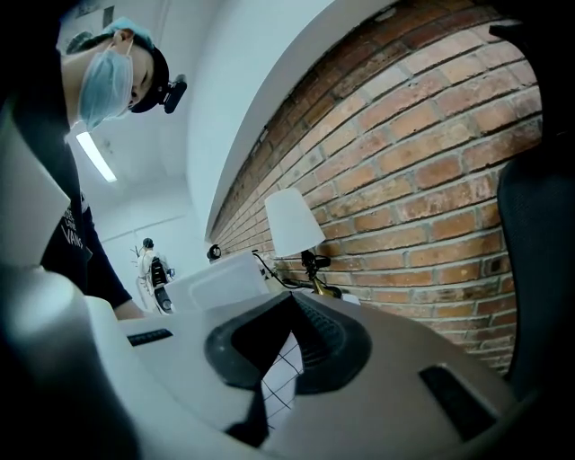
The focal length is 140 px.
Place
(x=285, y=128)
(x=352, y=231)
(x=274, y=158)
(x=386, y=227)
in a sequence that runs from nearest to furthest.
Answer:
(x=386, y=227) → (x=352, y=231) → (x=285, y=128) → (x=274, y=158)

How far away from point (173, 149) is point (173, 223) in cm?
151.1

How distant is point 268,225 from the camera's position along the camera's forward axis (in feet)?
2.353

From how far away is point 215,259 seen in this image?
1562 millimetres

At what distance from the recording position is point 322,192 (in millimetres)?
414

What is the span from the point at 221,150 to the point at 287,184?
406 mm

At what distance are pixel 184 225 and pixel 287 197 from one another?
3.167 m

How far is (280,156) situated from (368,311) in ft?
1.801

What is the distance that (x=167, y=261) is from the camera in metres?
2.185

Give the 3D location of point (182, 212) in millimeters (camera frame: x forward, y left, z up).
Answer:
(2568, 2378, 291)

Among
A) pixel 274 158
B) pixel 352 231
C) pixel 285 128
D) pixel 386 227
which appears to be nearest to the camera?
pixel 386 227

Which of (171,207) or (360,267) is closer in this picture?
(360,267)

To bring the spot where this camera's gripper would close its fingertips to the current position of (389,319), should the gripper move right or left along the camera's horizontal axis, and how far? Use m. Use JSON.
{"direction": "right", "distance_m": 0.065}

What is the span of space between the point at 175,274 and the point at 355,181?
3.333m

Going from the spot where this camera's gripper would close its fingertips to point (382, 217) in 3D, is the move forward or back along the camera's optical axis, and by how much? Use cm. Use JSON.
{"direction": "forward", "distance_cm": 19.6}

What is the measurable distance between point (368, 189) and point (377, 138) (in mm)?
124

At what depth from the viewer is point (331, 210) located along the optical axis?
408 mm

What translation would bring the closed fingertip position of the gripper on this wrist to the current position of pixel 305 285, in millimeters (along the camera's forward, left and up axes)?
(509, -80, -232)

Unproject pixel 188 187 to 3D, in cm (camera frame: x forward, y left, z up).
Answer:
(271.4, 239.2, 90.3)

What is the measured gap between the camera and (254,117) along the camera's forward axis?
39.2 centimetres

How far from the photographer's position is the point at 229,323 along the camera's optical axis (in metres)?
0.061

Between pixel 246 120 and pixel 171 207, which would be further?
pixel 171 207

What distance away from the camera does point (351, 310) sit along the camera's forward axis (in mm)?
75

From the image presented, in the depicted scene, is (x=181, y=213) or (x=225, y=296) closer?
(x=225, y=296)

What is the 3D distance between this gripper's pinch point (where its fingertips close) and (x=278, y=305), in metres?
0.018

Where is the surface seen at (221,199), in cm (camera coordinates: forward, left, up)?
(103.9, 56.0, 21.1)

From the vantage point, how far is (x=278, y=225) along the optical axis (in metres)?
0.377
